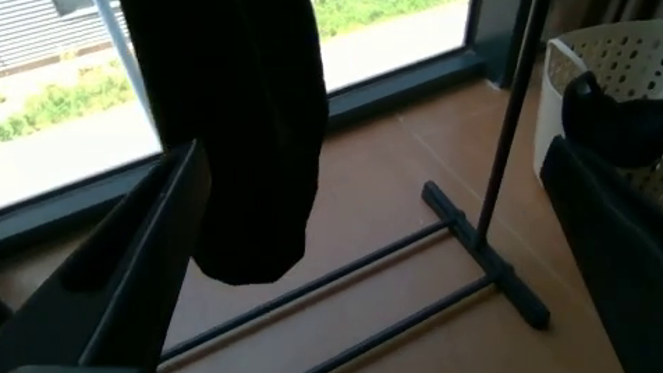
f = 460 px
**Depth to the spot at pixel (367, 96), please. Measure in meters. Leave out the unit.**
1.472

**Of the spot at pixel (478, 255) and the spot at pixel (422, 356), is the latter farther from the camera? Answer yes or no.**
No

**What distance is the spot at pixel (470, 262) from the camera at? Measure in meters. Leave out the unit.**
1.071

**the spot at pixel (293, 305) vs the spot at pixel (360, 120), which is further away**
spot at pixel (360, 120)

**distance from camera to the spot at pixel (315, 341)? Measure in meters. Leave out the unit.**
0.962

